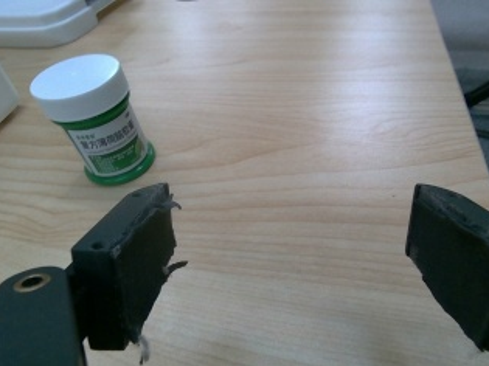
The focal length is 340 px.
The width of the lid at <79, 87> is 37 millimeters.
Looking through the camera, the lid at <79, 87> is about 146 millimeters away.
